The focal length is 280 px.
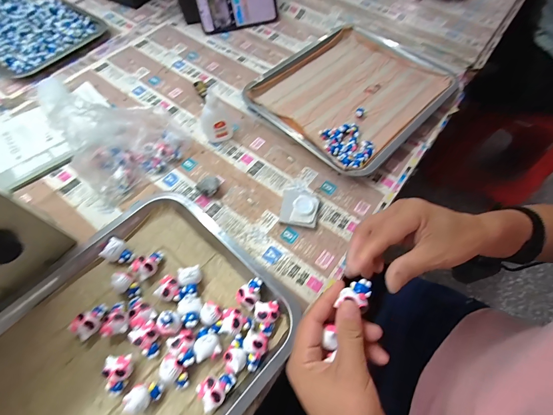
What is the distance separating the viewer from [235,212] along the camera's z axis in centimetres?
39.3

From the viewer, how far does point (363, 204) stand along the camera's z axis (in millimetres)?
401

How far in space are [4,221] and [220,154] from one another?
263 mm

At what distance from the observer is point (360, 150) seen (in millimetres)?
426

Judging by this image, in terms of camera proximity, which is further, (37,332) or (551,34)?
(551,34)

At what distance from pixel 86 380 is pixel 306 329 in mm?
238

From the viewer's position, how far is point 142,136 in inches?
16.08

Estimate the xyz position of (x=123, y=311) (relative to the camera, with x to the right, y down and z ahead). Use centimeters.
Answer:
(-16.9, 11.4, 31.0)

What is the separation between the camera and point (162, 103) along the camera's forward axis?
1.600 ft

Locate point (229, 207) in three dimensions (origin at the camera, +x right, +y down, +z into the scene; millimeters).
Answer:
(-66, 0, 398)

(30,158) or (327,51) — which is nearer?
(30,158)

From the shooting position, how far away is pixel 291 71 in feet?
1.707

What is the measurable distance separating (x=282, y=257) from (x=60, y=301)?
263mm

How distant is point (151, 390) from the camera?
0.275 metres

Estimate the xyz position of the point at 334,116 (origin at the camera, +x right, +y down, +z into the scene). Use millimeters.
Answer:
(100, -157, 484)

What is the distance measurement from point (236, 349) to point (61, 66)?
59.7 cm

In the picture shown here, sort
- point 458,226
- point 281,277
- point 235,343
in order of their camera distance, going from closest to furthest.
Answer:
1. point 458,226
2. point 235,343
3. point 281,277

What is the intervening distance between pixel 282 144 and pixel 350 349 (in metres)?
0.315

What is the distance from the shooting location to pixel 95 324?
30.2cm

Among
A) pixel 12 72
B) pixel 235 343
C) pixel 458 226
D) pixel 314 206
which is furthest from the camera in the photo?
pixel 12 72

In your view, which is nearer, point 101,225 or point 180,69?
point 101,225

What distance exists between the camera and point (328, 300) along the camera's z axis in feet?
0.848

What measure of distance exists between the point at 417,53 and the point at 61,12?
69.5cm
